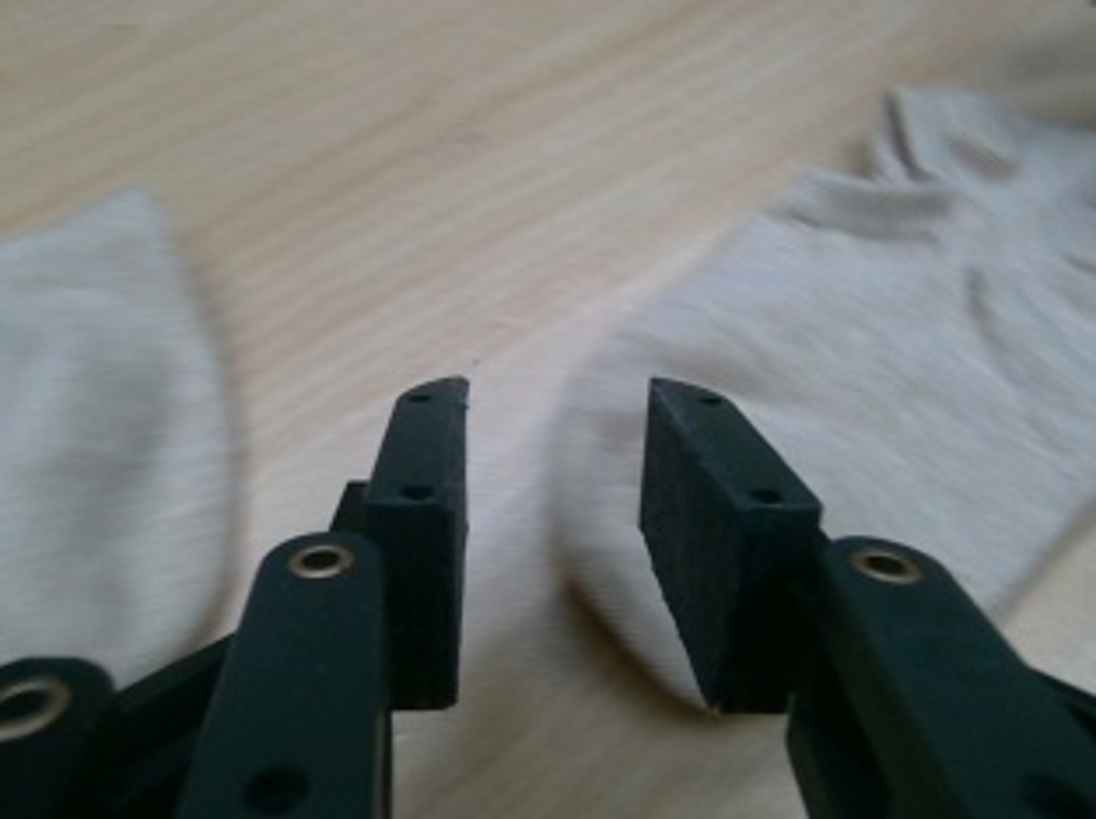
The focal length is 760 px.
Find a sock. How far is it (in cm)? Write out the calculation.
Pixel: (943, 320)
Edges: (749, 224), (1038, 562)
Size in the image = √((1038 − 749)² + (562 − 224)²) = 445 px
Physical size ≈ 9.1 cm
Depth = focal length × physical size / size in the image = 760 × 9.1 / 445 = 15.5 cm
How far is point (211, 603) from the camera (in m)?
0.13
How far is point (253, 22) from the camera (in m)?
0.23
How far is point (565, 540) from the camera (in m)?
0.14
